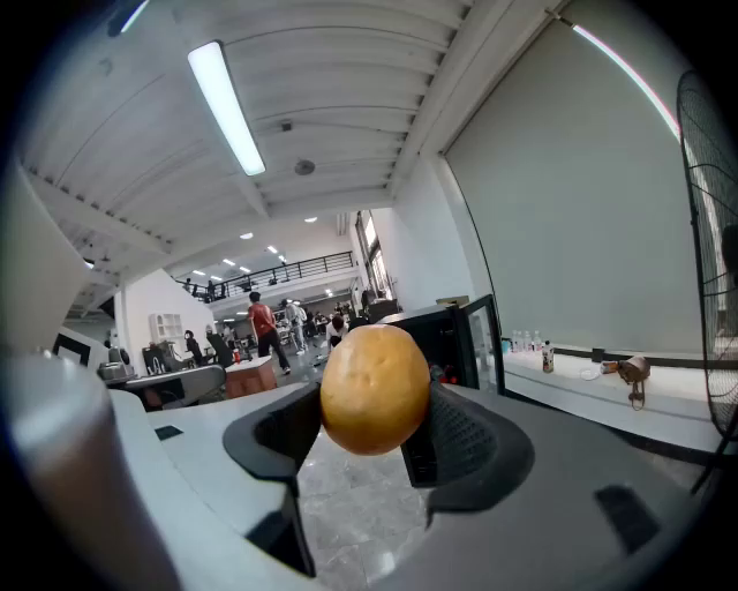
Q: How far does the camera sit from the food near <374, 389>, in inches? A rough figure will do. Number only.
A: 3
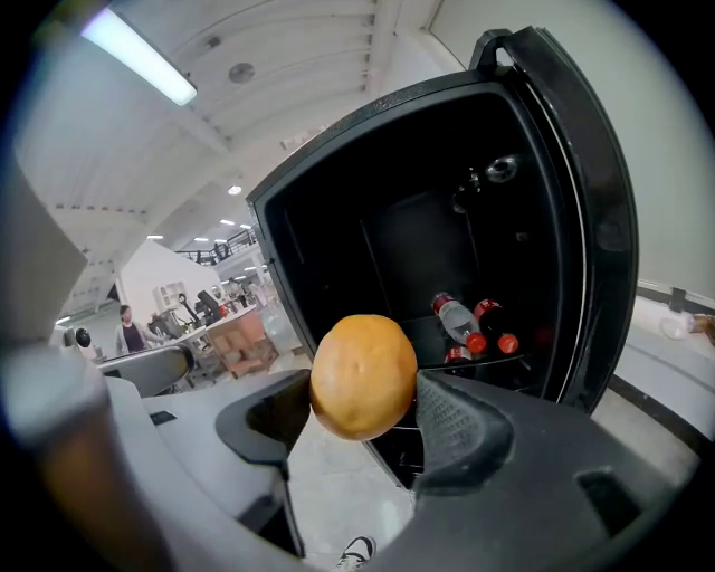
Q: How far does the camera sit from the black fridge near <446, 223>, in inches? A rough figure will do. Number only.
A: 16
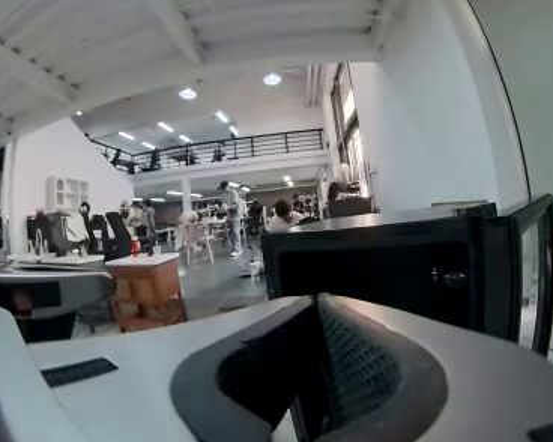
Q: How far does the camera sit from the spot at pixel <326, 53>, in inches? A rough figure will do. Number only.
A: 82
